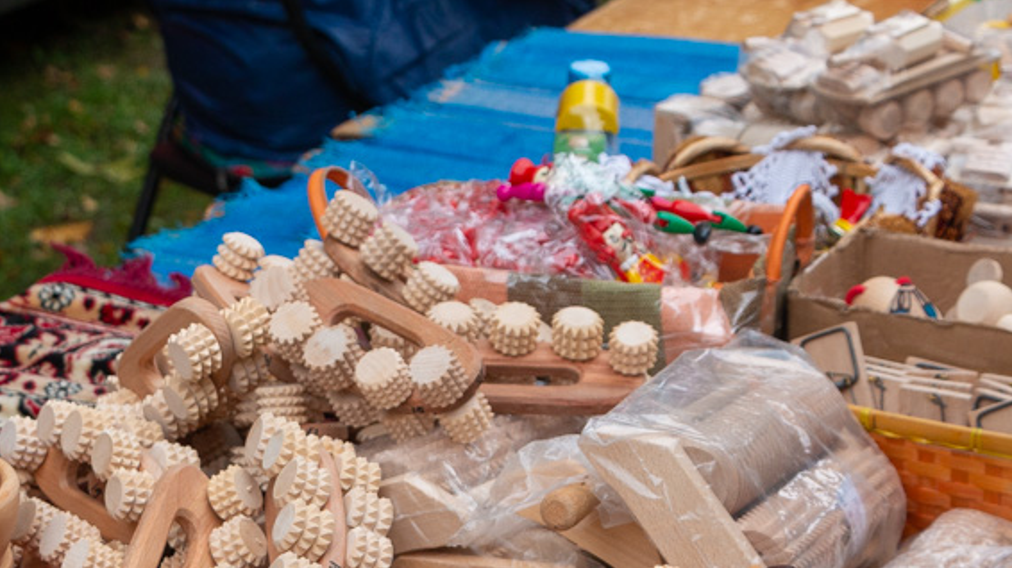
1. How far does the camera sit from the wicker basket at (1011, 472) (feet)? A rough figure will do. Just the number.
5
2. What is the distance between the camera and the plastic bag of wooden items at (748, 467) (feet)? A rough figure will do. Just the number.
5
